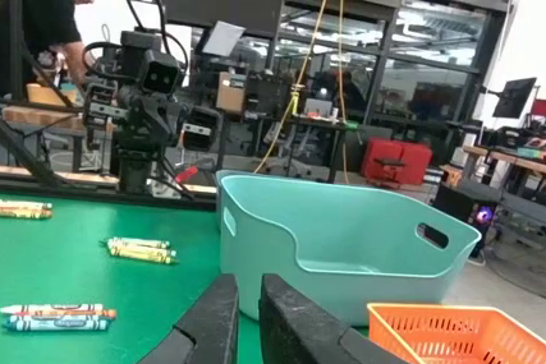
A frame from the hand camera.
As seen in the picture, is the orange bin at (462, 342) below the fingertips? Yes.
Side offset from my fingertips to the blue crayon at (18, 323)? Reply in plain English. Probably 188 mm left.
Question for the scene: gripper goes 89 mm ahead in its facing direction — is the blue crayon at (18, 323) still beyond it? yes
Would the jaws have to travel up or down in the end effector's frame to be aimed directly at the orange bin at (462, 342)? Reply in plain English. It's down in the gripper's frame.
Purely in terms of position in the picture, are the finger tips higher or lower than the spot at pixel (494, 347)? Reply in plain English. The finger tips are higher in the picture.
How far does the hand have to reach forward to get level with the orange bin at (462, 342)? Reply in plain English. 256 mm in the pointing direction.
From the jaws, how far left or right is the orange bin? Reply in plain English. 239 mm right or so.
